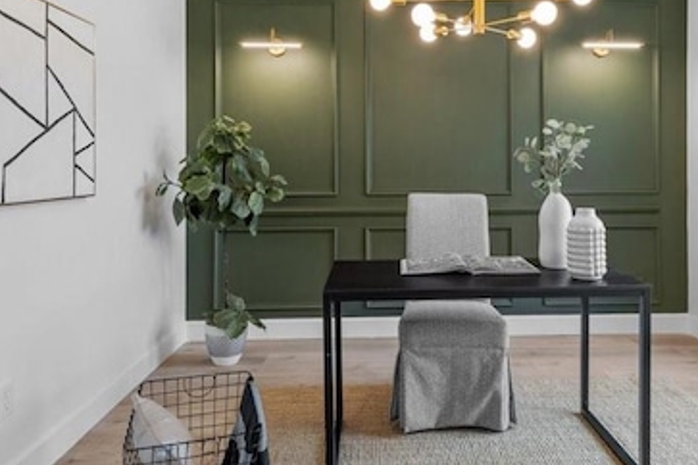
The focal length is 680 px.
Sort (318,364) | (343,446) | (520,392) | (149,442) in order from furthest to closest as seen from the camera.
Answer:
(318,364) > (520,392) > (343,446) > (149,442)

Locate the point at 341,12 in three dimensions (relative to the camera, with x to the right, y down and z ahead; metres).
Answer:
(-0.05, -1.53, 4.63)

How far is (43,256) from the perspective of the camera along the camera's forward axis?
2.82 meters

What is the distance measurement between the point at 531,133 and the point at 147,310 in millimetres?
2752

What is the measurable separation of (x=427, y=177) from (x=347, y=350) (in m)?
1.29

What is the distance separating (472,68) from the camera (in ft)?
15.3

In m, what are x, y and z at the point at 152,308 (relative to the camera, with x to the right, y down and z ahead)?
(-1.15, 0.44, 4.21)

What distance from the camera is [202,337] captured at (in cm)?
490

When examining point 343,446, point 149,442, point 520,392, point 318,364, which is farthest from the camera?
point 318,364

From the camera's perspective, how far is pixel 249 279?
4.85m

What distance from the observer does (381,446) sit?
299 cm

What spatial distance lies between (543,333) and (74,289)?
309cm

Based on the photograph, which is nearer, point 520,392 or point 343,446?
point 343,446

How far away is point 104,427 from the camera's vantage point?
3340 millimetres

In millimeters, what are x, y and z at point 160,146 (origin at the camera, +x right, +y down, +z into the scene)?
(-1154, -537, 4288)

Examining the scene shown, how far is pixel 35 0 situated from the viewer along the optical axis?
8.55ft

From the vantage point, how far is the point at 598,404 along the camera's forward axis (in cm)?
339

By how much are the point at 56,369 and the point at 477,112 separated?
9.97ft

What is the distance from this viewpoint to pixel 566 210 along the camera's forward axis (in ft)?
9.22

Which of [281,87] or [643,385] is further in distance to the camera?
[281,87]

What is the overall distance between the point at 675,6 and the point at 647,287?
303 centimetres

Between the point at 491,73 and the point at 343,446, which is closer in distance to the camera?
the point at 343,446

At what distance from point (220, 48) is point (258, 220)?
1212 millimetres
